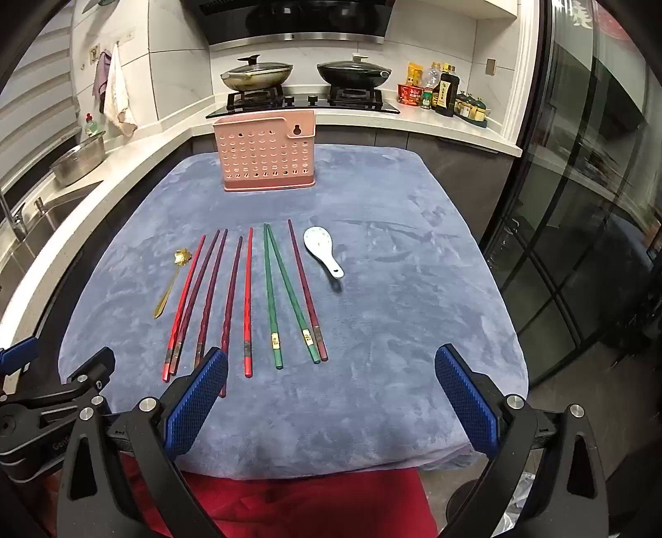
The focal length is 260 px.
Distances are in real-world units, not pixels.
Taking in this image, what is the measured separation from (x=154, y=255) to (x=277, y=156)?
0.276 m

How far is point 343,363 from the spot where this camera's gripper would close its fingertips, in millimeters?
134

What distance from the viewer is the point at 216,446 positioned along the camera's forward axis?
0.187 meters

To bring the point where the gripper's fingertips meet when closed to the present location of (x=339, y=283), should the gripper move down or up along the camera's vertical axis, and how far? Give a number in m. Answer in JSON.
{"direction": "up", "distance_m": 0.030}

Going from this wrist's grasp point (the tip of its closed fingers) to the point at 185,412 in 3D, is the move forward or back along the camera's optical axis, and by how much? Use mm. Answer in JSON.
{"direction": "back", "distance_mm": 61}

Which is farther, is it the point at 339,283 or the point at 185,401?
the point at 339,283

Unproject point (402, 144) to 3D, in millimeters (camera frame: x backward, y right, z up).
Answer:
(-821, 253, 486)

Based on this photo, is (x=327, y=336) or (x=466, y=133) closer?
(x=327, y=336)

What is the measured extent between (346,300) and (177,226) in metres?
0.333

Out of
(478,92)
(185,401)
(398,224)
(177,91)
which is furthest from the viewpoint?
(478,92)

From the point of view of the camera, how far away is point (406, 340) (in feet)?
0.889

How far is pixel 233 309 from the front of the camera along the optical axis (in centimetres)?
29.1

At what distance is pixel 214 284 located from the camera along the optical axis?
31.3 centimetres

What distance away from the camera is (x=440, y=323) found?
0.285 m

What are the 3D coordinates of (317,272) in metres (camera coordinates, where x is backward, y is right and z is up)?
(-0.333, -0.019, 0.007)

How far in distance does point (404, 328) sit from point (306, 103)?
95.7 centimetres

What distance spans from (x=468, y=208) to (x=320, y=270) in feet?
3.237

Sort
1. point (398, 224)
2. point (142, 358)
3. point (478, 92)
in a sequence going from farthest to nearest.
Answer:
point (478, 92) > point (398, 224) > point (142, 358)

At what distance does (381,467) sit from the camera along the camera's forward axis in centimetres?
19.6

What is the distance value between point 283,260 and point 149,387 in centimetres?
24.1

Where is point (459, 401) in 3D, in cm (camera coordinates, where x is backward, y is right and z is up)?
(-8.3, 5.0, -4.8)

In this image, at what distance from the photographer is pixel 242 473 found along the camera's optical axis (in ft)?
0.574

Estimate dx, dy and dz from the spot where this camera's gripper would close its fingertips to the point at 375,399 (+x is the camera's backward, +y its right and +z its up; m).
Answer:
(-0.098, 0.040, -0.080)

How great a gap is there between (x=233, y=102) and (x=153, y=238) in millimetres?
840

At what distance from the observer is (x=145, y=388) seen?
214mm

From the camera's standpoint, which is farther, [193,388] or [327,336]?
[327,336]

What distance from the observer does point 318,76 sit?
1042 millimetres
